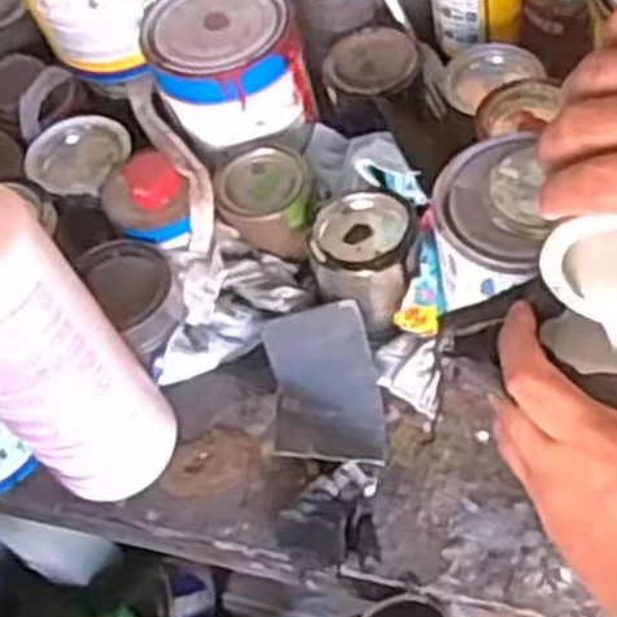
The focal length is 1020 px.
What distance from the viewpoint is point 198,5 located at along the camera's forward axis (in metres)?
0.713

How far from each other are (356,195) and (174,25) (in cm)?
17.3

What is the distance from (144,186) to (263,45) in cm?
12.2

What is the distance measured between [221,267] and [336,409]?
122 mm

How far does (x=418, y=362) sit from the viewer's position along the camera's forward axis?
0.651 metres

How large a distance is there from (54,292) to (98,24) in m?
0.267

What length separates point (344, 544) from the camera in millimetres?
613

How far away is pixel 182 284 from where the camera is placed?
2.258 ft

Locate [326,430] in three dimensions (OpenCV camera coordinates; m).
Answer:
(0.012, 0.077, 0.654)

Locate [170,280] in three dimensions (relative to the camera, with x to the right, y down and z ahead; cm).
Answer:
(-8.8, -1.9, 68.3)

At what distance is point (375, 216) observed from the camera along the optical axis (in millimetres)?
675

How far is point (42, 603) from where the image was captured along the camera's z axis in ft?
3.645

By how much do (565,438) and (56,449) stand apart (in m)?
0.312

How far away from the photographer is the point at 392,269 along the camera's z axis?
2.106 ft

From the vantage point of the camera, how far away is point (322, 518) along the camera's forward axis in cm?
62.2

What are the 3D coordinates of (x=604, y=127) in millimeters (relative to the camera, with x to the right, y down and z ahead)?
(118, -72, 395)

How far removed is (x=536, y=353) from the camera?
43.6cm
